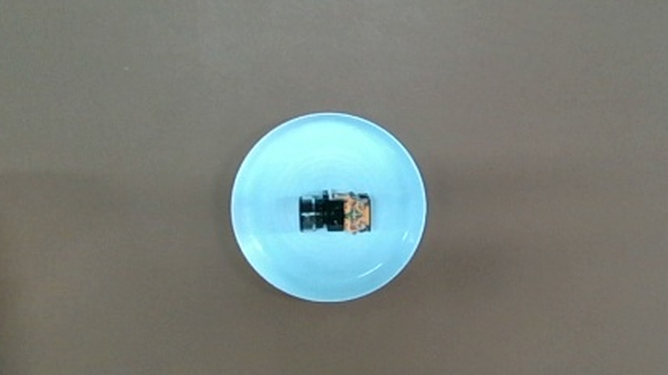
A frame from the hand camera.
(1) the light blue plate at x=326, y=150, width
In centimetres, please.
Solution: 18.6 cm.
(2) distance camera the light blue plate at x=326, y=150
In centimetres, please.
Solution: 59.3 cm.
